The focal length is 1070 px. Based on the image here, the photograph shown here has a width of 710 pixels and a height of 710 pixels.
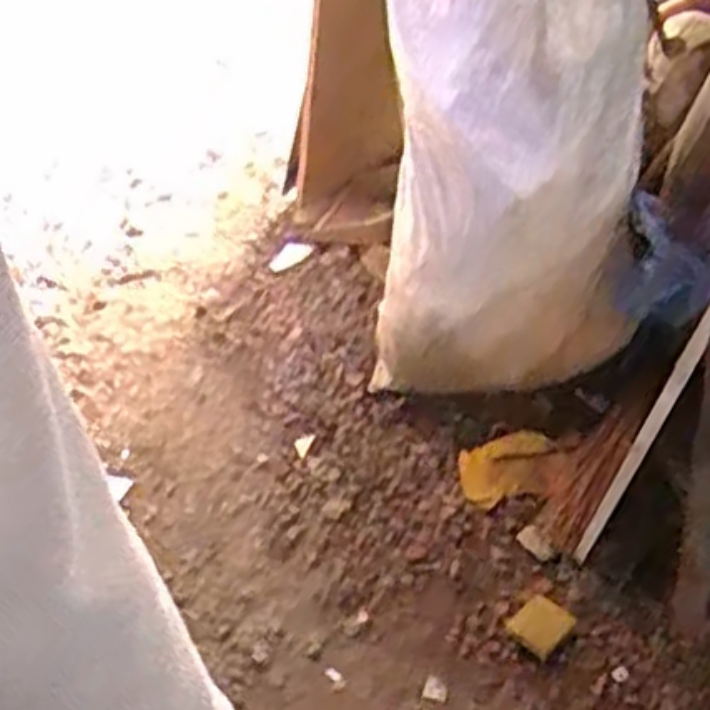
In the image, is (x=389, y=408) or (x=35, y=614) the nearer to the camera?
(x=35, y=614)

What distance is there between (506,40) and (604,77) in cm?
14.5

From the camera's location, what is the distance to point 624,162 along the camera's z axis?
1.569 m

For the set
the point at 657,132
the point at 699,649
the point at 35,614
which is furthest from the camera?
the point at 657,132

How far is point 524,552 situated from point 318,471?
37.1 cm

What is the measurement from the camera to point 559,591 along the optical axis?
5.231ft

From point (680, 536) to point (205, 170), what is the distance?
1429mm

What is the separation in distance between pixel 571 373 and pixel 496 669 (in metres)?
0.504

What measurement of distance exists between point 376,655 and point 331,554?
0.206 meters

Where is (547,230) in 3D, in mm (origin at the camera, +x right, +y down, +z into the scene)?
(282, -181, 1570)

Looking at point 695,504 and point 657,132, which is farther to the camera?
point 657,132

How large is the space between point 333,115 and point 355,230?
295mm

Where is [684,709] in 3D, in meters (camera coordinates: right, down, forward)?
(0.455, 0.490, 1.438)

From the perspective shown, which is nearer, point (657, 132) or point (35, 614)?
point (35, 614)

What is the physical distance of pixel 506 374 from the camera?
178.1 cm

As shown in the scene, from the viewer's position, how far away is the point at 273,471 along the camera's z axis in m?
1.805

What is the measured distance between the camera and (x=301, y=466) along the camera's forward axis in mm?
1802

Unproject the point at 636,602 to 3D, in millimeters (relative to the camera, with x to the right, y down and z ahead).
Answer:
(409, 360, 1524)

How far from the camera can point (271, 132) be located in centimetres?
242.7

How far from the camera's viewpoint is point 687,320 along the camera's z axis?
1.541 m

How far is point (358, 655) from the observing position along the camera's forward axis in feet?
5.022

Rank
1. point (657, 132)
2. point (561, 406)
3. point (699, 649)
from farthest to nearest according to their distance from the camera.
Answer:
1. point (657, 132)
2. point (561, 406)
3. point (699, 649)

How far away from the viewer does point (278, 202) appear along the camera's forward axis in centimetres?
230.7
